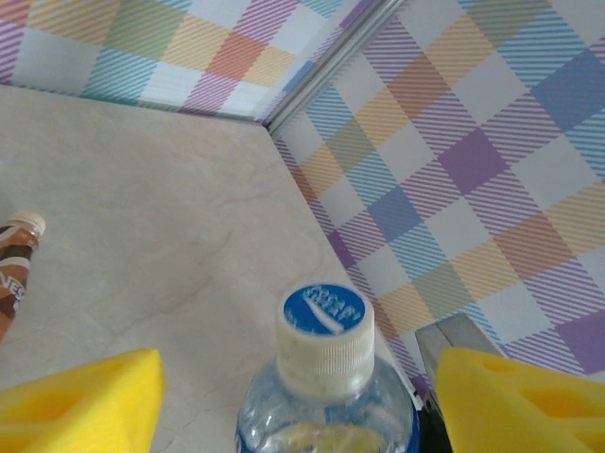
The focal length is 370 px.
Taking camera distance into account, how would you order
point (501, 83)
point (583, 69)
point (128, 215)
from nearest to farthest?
point (128, 215)
point (583, 69)
point (501, 83)

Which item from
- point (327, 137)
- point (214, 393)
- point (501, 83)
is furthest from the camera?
point (327, 137)

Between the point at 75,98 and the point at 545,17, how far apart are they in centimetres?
71.5

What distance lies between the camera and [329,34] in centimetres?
72.0

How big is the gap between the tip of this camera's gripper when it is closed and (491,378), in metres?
0.043

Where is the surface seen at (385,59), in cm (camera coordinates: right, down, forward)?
(17.3, -33.1, 72.6)

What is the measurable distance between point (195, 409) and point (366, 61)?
2.249 feet

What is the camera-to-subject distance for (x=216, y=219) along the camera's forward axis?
58.1cm

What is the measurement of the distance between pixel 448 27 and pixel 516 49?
0.123 metres

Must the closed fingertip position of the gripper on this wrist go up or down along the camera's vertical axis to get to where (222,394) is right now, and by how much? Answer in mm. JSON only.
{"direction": "down", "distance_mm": 161}

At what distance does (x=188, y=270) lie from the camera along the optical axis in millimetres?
496

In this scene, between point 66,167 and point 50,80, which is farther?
point 50,80

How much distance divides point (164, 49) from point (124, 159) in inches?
7.09

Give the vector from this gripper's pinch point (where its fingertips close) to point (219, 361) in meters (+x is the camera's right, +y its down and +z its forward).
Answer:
(-0.096, 0.130, 0.362)

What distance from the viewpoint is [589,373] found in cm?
59.6

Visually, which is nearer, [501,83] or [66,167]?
[66,167]

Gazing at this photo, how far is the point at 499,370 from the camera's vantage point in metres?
0.076

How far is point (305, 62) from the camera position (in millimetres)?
760

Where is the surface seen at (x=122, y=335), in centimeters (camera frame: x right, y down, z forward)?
(-18.7, 11.5, 39.4)

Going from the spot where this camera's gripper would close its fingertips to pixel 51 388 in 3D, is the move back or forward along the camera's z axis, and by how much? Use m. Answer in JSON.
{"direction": "back", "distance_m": 0.023}

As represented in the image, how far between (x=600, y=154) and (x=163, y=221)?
2.130 feet

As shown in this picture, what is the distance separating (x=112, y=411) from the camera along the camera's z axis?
6.8 cm

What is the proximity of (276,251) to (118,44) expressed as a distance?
38.3 centimetres

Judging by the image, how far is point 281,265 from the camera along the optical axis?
24.60 inches

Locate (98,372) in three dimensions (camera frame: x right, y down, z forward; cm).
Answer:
(-4.1, 3.0, 7.7)

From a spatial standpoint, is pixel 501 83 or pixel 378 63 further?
pixel 378 63

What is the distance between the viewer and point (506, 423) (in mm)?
64
